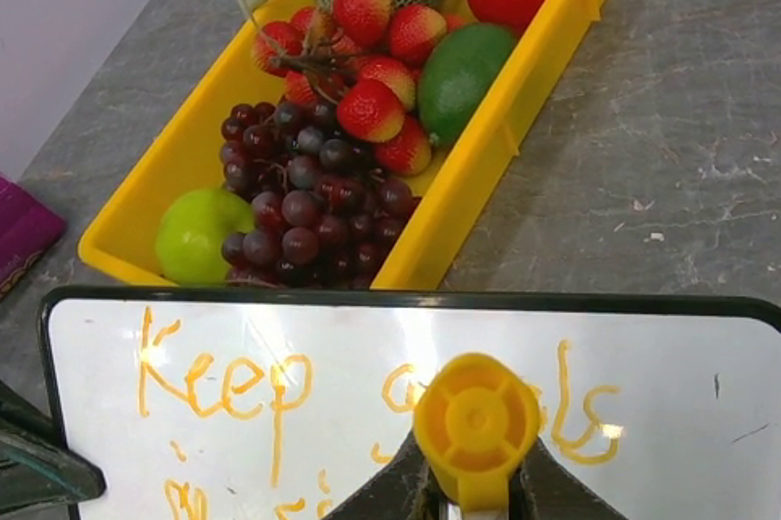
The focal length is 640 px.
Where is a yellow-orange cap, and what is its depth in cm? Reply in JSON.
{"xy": [477, 415], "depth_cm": 8.5}
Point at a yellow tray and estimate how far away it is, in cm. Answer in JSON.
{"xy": [179, 164], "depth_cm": 45.3}
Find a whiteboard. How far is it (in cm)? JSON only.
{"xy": [232, 415], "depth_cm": 24.5}
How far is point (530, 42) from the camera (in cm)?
37.3
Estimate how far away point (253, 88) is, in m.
0.48
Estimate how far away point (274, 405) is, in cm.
23.9
